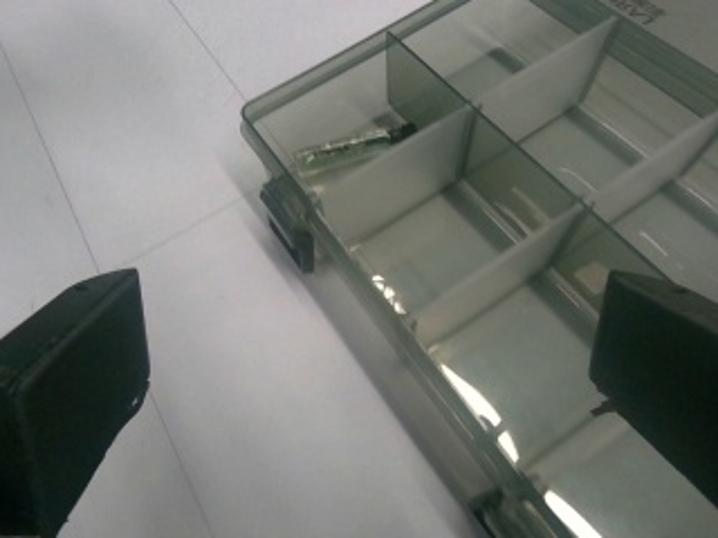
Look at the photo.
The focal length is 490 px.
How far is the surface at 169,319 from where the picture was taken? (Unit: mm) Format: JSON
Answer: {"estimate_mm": 181}
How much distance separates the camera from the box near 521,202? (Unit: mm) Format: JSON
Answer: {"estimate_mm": 173}
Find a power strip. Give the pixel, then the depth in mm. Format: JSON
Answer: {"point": null, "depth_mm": null}
